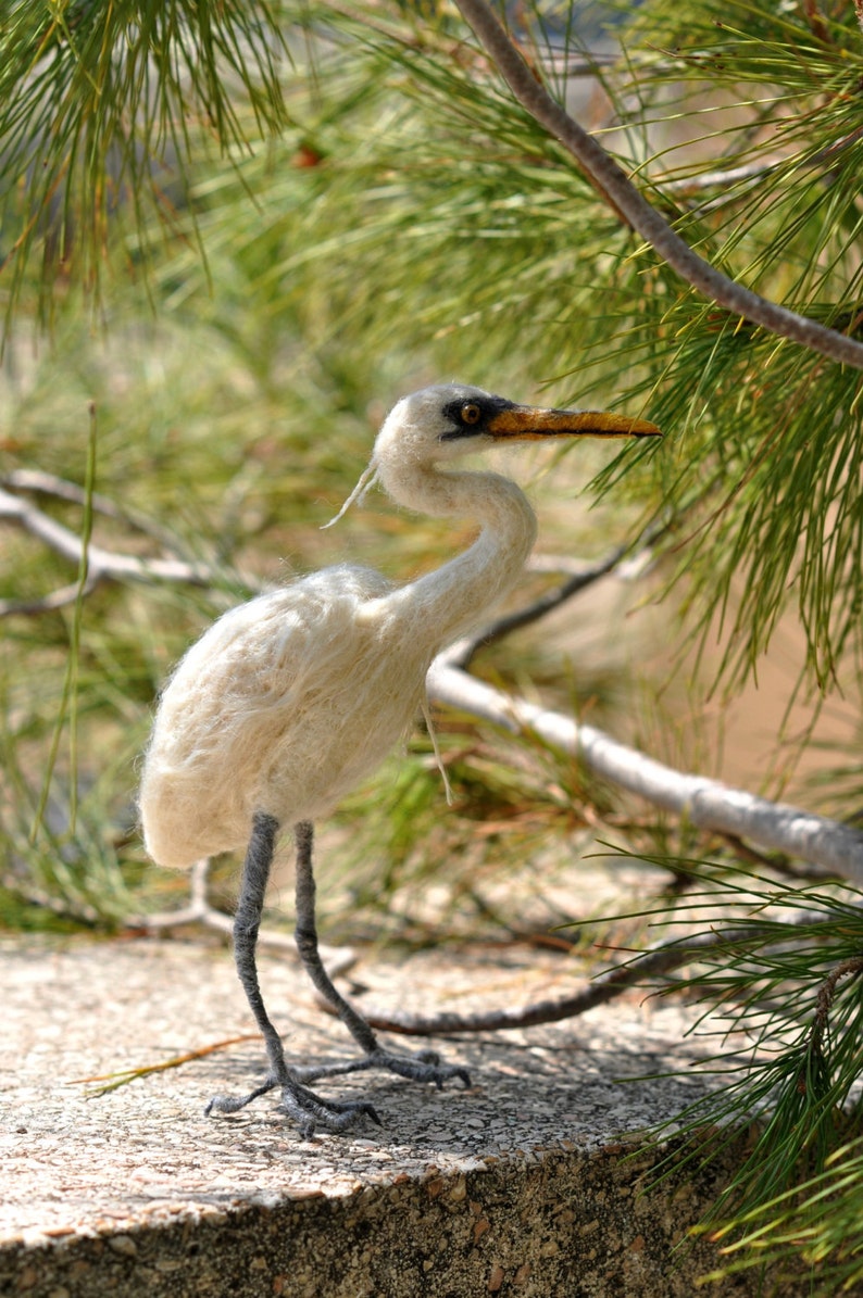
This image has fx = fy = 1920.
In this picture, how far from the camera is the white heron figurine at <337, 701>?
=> 0.598 metres
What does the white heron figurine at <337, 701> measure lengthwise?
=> 0.240 metres
